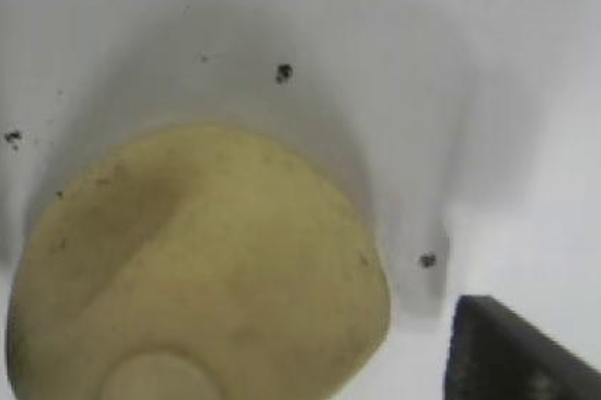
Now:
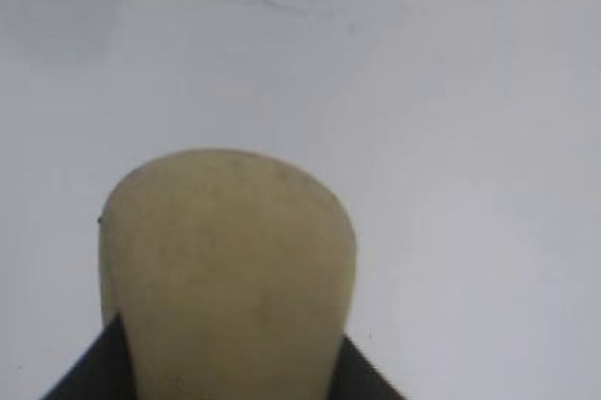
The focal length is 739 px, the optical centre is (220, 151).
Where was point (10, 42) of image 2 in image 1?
out of view
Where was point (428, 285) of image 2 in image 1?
out of view
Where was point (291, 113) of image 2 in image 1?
out of view
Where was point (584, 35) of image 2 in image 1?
out of view
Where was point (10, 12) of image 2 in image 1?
out of view
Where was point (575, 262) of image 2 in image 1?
out of view
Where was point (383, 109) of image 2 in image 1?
out of view
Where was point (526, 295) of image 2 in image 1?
out of view
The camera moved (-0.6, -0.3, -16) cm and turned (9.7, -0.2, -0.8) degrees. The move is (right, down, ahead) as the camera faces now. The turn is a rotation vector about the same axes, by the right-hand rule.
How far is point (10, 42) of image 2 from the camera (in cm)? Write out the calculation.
Same point in image 1: out of view, so can't triangulate
Depth by eye ≈ 28.2 cm
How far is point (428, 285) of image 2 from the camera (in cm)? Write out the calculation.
Same point in image 1: out of view, so can't triangulate
Depth by eye ≈ 29.6 cm
